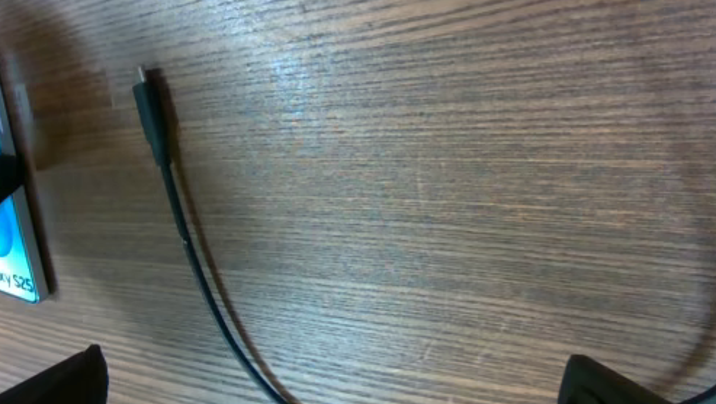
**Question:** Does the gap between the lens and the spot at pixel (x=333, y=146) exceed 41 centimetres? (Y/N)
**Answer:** N

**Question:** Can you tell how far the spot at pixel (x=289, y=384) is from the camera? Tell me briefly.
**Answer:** 21.0 centimetres from the camera.

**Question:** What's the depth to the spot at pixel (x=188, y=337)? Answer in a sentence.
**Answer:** It's roughly 22.9 centimetres from the lens.

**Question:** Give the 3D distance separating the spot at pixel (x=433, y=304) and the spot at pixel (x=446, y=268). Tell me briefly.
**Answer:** About 1.6 centimetres.

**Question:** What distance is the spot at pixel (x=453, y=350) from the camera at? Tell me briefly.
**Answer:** Roughly 17.1 centimetres from the viewpoint.

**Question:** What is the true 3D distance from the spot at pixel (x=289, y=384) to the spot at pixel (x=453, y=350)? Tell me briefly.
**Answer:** approx 8.1 centimetres

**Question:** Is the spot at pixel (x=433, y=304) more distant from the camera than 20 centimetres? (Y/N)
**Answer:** N

